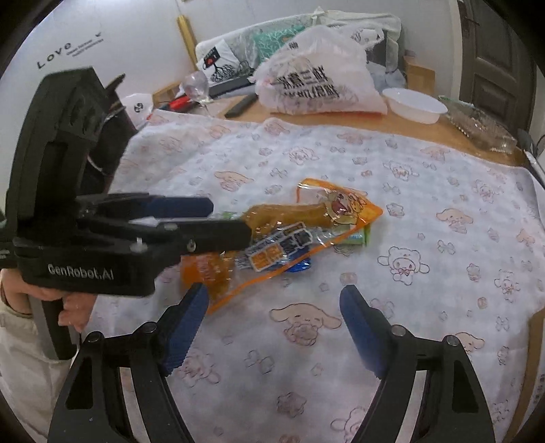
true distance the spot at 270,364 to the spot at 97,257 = 12 cm
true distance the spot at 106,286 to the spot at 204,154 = 31 cm
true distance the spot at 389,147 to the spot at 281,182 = 17 cm
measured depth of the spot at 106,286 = 7 cm
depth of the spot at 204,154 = 33 cm
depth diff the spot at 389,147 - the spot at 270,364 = 12 cm
